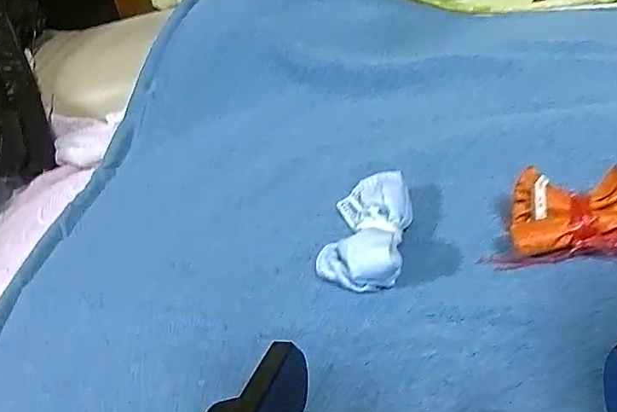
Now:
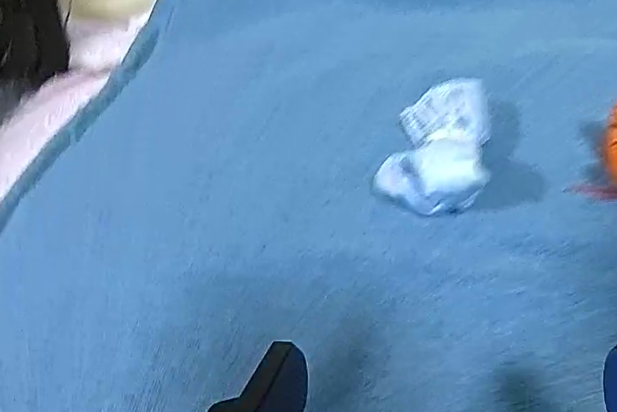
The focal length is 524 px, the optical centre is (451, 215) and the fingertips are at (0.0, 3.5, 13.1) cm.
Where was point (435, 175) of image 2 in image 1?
[357, 262]
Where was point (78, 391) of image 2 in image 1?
out of view
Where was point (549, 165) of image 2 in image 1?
[464, 240]
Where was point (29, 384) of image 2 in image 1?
out of view
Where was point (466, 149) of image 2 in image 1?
[384, 236]
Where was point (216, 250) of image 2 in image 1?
[189, 329]
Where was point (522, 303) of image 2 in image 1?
[435, 363]
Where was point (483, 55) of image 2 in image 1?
[412, 141]
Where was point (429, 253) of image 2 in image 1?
[360, 326]
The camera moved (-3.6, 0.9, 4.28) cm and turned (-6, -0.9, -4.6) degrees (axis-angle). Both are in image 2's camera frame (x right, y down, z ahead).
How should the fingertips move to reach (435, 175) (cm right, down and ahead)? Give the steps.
Same point in image 1: (357, 262)
Lens distortion: small
Without the rotation = (357, 262) rotated by (6, 0.9, 4.6) degrees = (365, 200)
Disparity in x = 365 - 435 = -70 px
Pixels from centre = 365 - 451 = -86 px
Depth = (focal length · move right - pixels from centre · move ahead) / disparity = (524 · (-3.6) - (-86) · 4.28) / (-70) = (-1886.4 - (-368.08)) / (-70) = -1518.32 / (-70) = 21.7 cm
Right of the camera = (x - centre x) · depth / focal length = (435 - 451) · 21.7 / 524 = -0.7 cm
Down from the camera = (y - centre y) · depth / focal length = (175 - 215) · 21.7 / 524 = -1.7 cm
Offset = (right, down, depth) - fingertips = (-0.7, -1.7, 21.7) - (0.0, 3.5, 13.1) = (-0.7, -5.2, 8.6) cm
Between the fingers? no
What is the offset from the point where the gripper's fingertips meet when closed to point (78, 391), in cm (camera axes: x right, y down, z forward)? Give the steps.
Same point in image 1: out of view, so can't triangulate
Estimated depth ≈ 16.9 cm
Right of the camera ≈ -15.6 cm
Down from the camera ≈ 7.3 cm
Offset = (right, down, depth) - fingertips = (-15.6, 7.3, 16.9) - (0.0, 3.5, 13.1) = (-15.6, 3.8, 3.8) cm
Between the fingers? no
